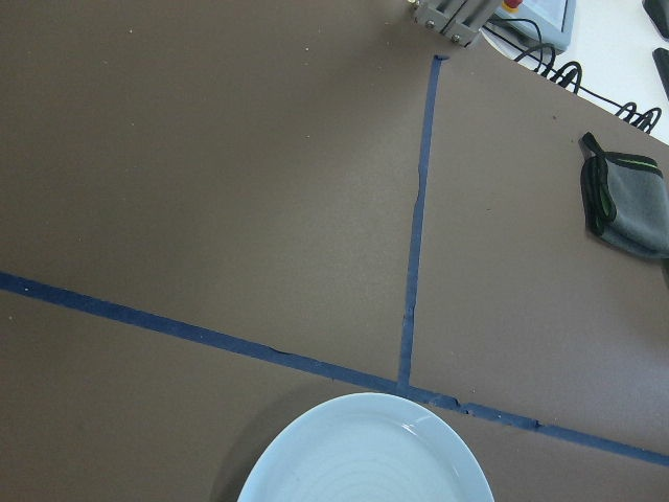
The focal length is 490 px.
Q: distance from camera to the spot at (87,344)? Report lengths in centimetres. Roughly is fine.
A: Maybe 29 cm.
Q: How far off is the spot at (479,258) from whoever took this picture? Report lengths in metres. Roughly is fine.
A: Maybe 0.43 m.
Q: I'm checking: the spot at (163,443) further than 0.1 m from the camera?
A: yes
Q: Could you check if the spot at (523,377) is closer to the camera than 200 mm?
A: no
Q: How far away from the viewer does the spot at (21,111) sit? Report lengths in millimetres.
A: Depth: 318 mm.
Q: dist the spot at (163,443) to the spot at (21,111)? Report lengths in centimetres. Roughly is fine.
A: Estimated: 23 cm.
